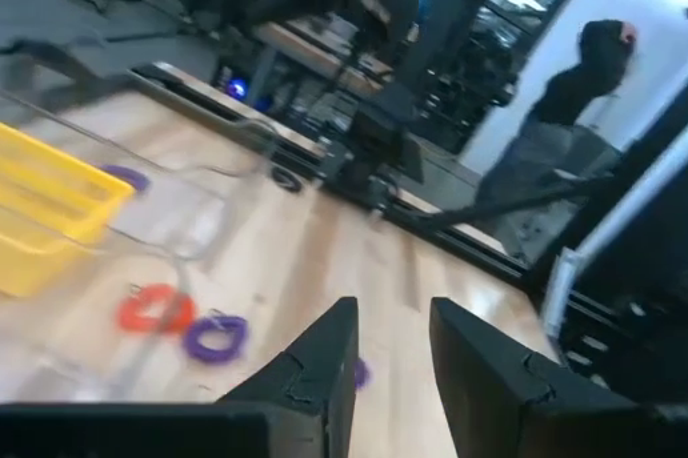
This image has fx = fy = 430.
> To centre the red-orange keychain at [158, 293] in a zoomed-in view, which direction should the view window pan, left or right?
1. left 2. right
1
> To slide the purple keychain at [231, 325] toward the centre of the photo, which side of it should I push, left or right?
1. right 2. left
2
